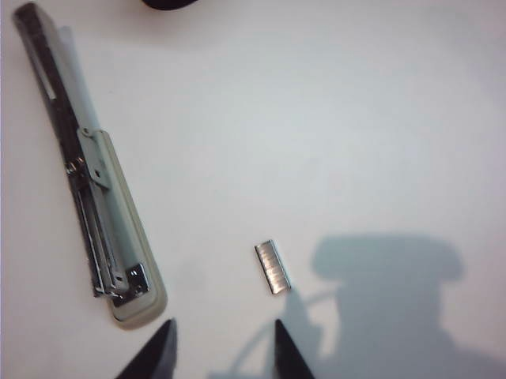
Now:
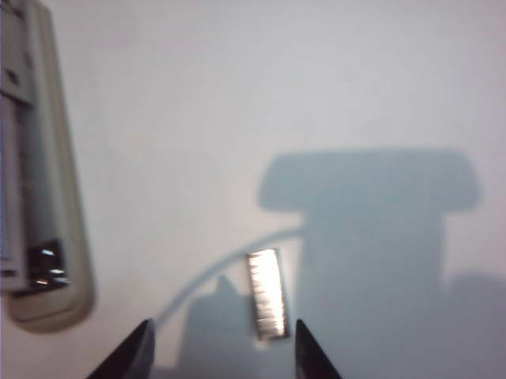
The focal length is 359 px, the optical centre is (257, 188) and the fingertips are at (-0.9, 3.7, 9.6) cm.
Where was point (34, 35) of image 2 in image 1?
[103, 149]
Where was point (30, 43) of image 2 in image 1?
[102, 154]
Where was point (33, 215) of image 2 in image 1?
[122, 253]
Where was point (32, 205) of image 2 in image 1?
[121, 246]
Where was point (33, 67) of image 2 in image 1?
[106, 167]
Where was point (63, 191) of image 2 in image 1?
[137, 235]
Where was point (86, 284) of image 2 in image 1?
[160, 286]
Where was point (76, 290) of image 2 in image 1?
[155, 291]
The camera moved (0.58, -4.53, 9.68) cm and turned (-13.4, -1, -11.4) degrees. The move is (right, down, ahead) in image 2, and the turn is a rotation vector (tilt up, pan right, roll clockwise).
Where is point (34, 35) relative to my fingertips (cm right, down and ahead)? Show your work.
Match in image 1: (103, 149)
Lens distortion: small
Without the rotation = (103, 149) rotated by (13.4, 1, 11.4) degrees = (121, 30)
Shift in x = 121 - 34 = 87 px
Pixels from centre = 121 - 257 = -136 px
Depth = (focal length * move right - pixels from centre * move ahead) / shift = (359 * 0.58 - (-136) * 9.68) / 87 = (208.22 - (-1316.48)) / 87 = 1524.7 / 87 = 17.5 cm
Right of the camera = (x - centre x) * depth / focal length = (34 - 257) * 17.5 / 359 = -10.9 cm
Down from the camera = (y - centre y) * depth / focal length = (35 - 188) * 17.5 / 359 = -7.5 cm
Offset = (right, down, depth) - fingertips = (-10.9, -7.5, 17.5) - (-0.9, 3.7, 9.6) = (-10.0, -11.2, 7.9) cm
Would the fingertips close on that exact spot? no
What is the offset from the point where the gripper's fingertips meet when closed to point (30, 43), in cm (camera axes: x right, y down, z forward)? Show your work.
Match in image 1: (102, 154)
Lens distortion: small
Without the rotation = (102, 154) rotated by (13.4, 1, 11.4) degrees = (119, 35)
Shift in x = 119 - 30 = 89 px
Pixels from centre = 119 - 257 = -138 px
Depth = (focal length * move right - pixels from centre * move ahead) / shift = (359 * 0.58 - (-138) * 9.68) / 89 = (208.22 - (-1335.84)) / 89 = 1544.06 / 89 = 17.3 cm
Right of the camera = (x - centre x) * depth / focal length = (30 - 257) * 17.3 / 359 = -10.9 cm
Down from the camera = (y - centre y) * depth / focal length = (43 - 188) * 17.3 / 359 = -7.0 cm
Offset = (right, down, depth) - fingertips = (-10.9, -7.0, 17.3) - (-0.9, 3.7, 9.6) = (-10.0, -10.7, 7.7) cm
Would the fingertips close on that exact spot? no
